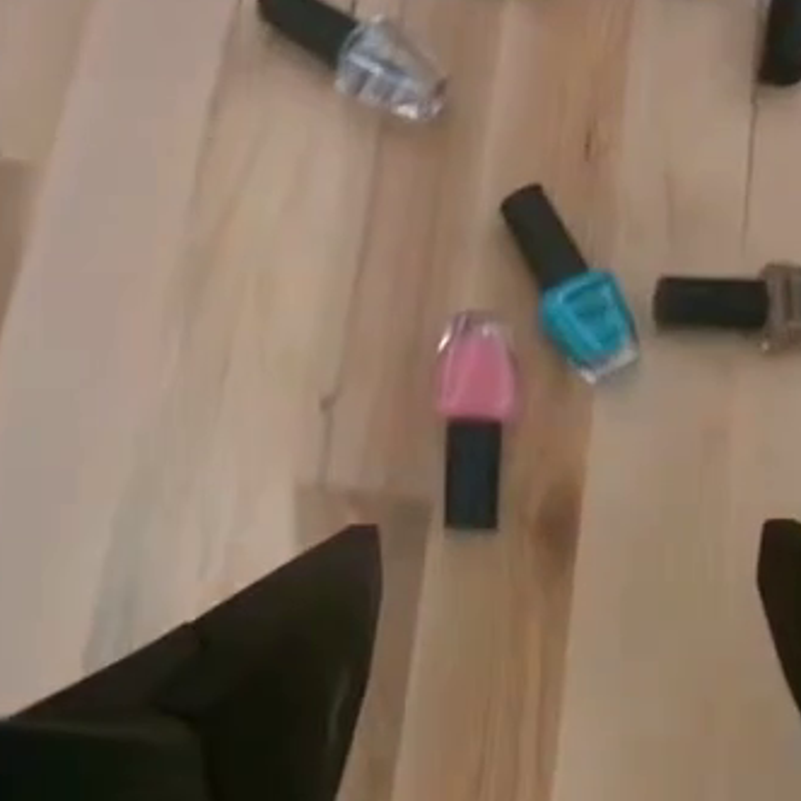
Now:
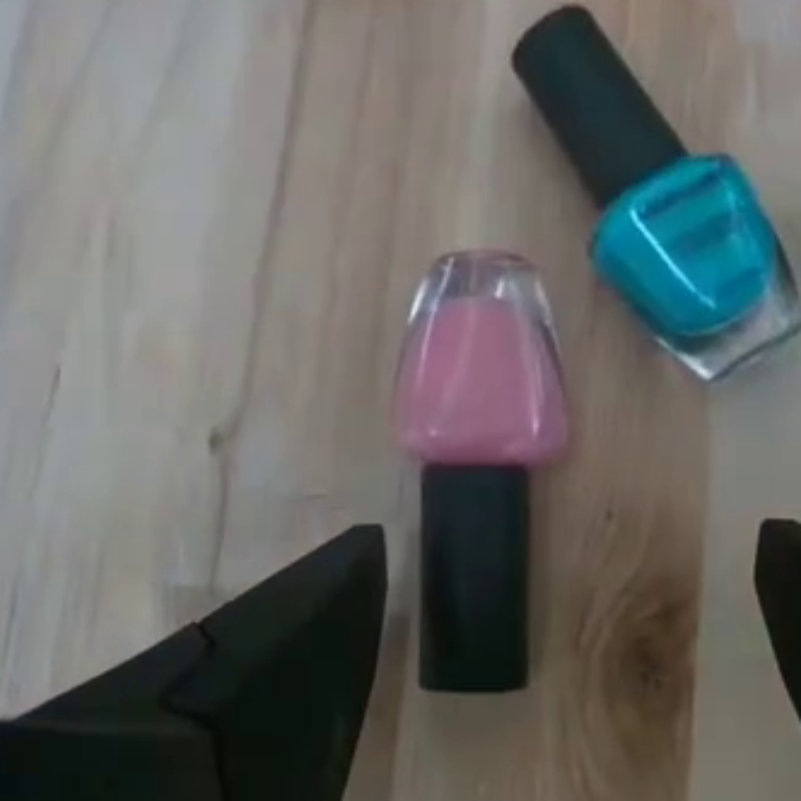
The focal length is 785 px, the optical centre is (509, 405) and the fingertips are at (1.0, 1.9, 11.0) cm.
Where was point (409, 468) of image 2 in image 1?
[439, 422]
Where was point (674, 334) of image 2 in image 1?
[576, 358]
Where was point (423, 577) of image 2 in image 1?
[445, 475]
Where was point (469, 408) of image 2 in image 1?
[471, 393]
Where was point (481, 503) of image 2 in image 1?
[476, 441]
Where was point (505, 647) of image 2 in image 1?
[486, 511]
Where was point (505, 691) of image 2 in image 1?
[485, 530]
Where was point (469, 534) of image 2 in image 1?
[469, 456]
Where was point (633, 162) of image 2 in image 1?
[560, 271]
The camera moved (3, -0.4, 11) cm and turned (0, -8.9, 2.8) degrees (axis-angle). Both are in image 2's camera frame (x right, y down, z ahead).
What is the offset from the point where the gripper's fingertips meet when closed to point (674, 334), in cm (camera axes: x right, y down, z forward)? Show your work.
Same point in image 1: (576, 358)
Lens distortion: small, but the point shifts too little to triangulate reliably
Estimated depth: about 11.6 cm
Right of the camera = (x - centre x) * depth / focal length = (674 - 509) * 11.6 / 785 = 2.4 cm
Down from the camera = (y - centre y) * depth / focal length = (334 - 405) * 11.6 / 785 = -1.0 cm
Offset = (right, down, depth) - fingertips = (2.4, -1.0, 11.6) - (1.0, 1.9, 11.0) = (1.4, -2.9, 0.6) cm
Between the fingers? no
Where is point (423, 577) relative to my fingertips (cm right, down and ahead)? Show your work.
Same point in image 1: (445, 475)
Lens distortion: small
Without the rotation = (445, 475) rotated by (0, 8.9, -2.8) degrees = (571, 475)
Disparity in x = 571 - 423 = 148 px
Pixels from centre = 571 - 509 = 62 px
Depth = (focal length * move right - pixels from centre * move ahead) / disparity = (785 * 3 - 62 * 11) / 148 = (2355 - 682) / 148 = 1673 / 148 = 11.3 cm
Right of the camera = (x - centre x) * depth / focal length = (423 - 509) * 11.3 / 785 = -1.2 cm
Down from the camera = (y - centre y) * depth / focal length = (577 - 405) * 11.3 / 785 = 2.5 cm
Offset = (right, down, depth) - fingertips = (-1.2, 2.5, 11.3) - (1.0, 1.9, 11.0) = (-2.2, 0.6, 0.3) cm
Between the fingers? maybe
